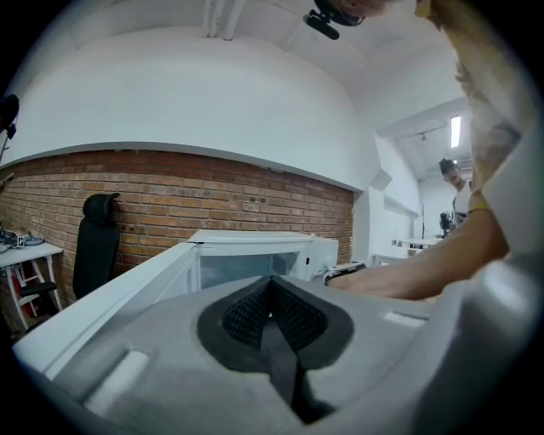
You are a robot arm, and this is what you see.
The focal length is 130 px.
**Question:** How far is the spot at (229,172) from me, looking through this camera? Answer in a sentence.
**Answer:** By my estimate, the spot at (229,172) is 772 millimetres from the camera.

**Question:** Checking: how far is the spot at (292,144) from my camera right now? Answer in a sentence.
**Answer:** In camera coordinates, the spot at (292,144) has a depth of 816 millimetres.

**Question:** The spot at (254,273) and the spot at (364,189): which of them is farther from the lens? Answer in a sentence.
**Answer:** From the camera's viewpoint, the farther of the spot at (254,273) and the spot at (364,189) is the spot at (364,189).

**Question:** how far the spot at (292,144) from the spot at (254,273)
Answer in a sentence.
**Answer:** Measured in 3D, the distance from the spot at (292,144) to the spot at (254,273) is 837 millimetres.

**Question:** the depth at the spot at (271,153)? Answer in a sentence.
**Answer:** Along the camera's viewing axis, the spot at (271,153) is 748 millimetres out.

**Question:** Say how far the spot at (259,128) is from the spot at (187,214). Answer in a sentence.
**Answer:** In the real scene, the spot at (259,128) and the spot at (187,214) are separated by 688 millimetres, point to point.

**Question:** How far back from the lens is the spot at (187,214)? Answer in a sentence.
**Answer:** The distance between the camera and the spot at (187,214) comes out to 668 millimetres.

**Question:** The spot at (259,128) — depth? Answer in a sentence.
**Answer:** The estimated depth of the spot at (259,128) from the camera is 720 millimetres.

